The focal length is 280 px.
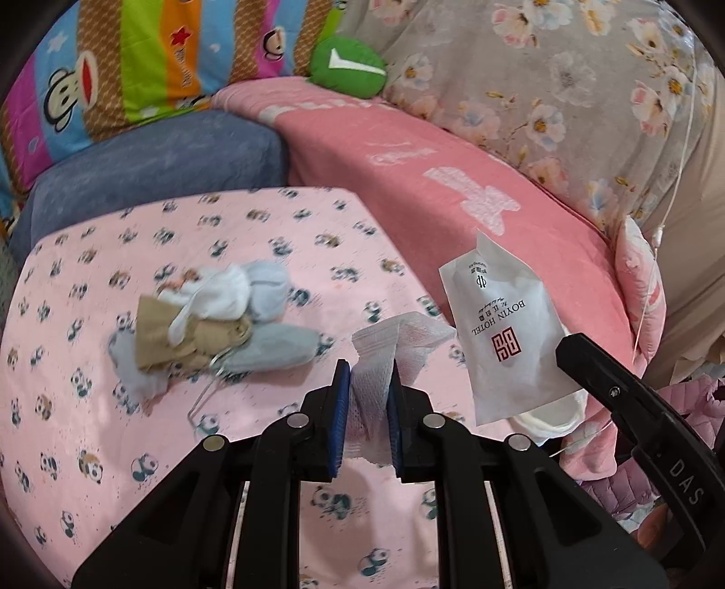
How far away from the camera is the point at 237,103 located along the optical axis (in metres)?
0.665

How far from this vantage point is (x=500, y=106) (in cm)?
78.1

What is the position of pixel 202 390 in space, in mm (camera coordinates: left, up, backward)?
(155, -87, -216)

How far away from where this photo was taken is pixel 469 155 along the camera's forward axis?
0.800 metres

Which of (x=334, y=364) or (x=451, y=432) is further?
(x=334, y=364)

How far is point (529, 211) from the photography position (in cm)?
65.0

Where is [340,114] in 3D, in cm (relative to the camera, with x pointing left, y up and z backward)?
(8.6, 54.2, -69.8)

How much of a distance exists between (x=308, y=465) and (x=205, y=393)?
8.09 inches

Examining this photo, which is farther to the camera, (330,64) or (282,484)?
(330,64)

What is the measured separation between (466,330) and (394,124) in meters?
0.844

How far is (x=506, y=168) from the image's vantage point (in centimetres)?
86.2

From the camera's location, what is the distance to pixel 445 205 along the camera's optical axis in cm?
49.7

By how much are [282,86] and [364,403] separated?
1.098 meters

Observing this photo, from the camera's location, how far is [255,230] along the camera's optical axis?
36.4 centimetres

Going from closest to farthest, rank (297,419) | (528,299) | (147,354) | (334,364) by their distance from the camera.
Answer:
(297,419), (528,299), (147,354), (334,364)

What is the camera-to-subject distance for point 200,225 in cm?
33.8

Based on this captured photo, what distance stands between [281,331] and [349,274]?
0.136m
